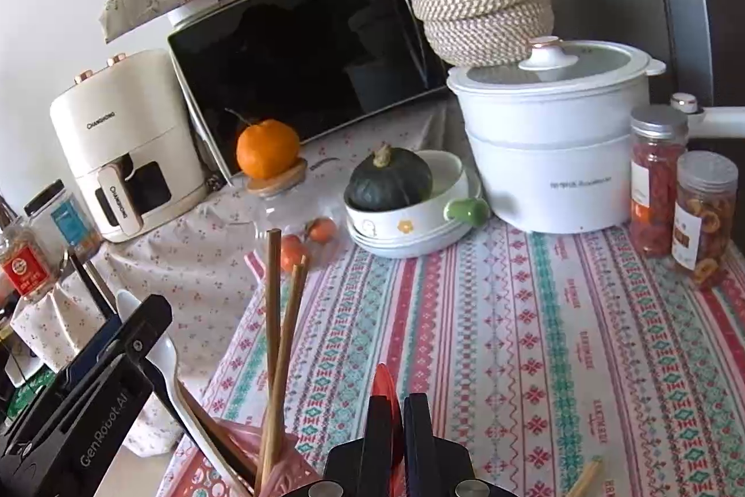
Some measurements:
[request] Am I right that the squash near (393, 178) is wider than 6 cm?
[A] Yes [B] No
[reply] [A]
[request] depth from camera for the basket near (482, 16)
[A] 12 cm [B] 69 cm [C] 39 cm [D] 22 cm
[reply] [C]
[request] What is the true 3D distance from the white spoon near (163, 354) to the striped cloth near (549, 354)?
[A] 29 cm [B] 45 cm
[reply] [A]
